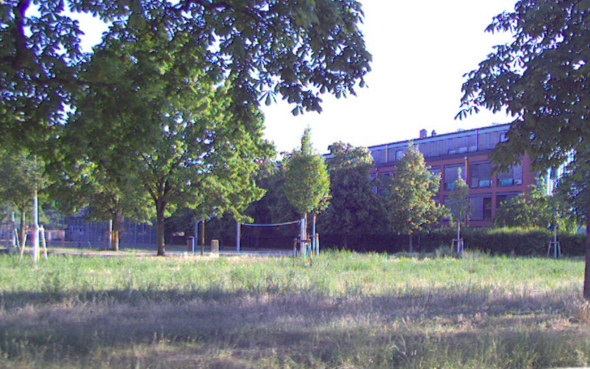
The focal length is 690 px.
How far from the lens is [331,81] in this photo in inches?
344

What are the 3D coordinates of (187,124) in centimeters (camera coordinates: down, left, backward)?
(-251, 472, -3129)

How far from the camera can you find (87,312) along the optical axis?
908cm

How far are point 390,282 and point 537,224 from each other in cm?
4284

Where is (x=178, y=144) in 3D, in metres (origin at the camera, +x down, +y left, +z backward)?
(-1.69, 5.22, -31.75)

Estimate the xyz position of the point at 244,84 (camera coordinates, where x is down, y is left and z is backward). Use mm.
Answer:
(-1316, 694, -9762)

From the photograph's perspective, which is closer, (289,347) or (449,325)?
(289,347)

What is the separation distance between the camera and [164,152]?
99.1 feet

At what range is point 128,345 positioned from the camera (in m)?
6.49

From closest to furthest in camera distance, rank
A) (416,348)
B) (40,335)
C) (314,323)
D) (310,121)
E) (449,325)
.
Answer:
(40,335), (416,348), (314,323), (449,325), (310,121)

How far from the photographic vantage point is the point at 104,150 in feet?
32.6

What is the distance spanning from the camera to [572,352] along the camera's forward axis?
7763 mm

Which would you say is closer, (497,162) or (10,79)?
(10,79)

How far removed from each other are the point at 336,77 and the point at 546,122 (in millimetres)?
3231

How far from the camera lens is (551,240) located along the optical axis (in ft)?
152

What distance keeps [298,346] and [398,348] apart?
3.69ft

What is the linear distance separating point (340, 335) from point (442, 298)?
18.9 ft

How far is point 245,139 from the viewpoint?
32.3m

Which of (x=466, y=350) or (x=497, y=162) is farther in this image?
(x=497, y=162)

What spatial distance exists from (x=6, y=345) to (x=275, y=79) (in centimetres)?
554

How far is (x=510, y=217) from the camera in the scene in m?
59.2

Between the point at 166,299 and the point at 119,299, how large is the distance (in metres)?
0.78

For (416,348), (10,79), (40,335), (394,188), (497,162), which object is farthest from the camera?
(394,188)
